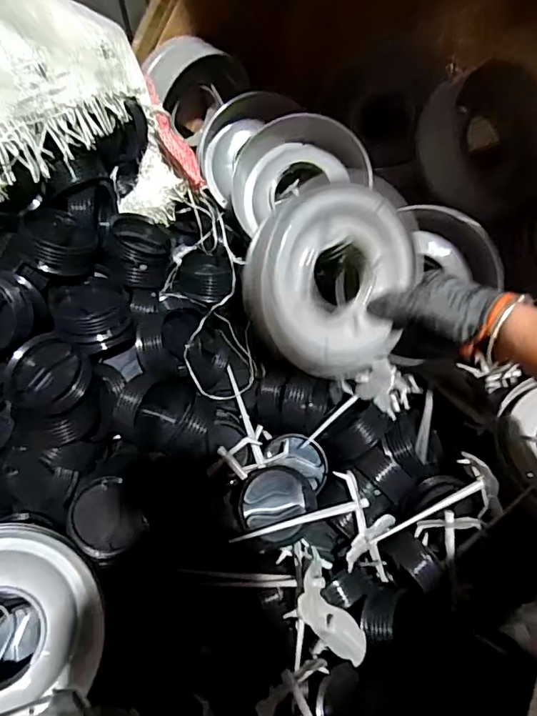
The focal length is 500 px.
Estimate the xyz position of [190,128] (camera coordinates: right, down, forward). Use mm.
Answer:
(-106, -309, 673)

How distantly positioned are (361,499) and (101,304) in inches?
12.26

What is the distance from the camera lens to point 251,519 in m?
0.45

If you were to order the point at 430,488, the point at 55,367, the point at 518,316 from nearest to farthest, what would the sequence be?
the point at 518,316 < the point at 55,367 < the point at 430,488

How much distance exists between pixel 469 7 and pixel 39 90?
0.54 meters

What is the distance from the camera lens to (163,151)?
0.53 metres

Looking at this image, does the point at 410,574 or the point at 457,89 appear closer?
the point at 410,574

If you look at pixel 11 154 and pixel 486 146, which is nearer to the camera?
pixel 11 154

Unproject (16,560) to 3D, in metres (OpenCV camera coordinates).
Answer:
(-0.202, 0.162, 0.400)

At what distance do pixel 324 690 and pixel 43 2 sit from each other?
2.175 feet

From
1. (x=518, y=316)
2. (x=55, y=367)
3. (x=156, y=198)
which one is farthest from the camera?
(x=156, y=198)

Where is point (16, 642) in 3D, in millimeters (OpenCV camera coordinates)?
(-221, 249, 436)

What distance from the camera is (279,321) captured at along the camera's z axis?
409 millimetres

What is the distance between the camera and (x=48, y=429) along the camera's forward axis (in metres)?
0.44

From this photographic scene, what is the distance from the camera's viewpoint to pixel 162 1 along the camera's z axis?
0.53m

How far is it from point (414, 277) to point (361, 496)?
212 millimetres

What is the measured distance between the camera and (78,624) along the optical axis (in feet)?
1.34

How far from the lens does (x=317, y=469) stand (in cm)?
49.7

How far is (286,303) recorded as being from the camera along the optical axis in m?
0.41

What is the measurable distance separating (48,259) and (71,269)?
0.86 inches

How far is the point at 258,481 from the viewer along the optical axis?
17.78 inches

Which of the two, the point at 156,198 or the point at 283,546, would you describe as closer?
the point at 283,546

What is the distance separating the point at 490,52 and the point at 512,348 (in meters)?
0.50
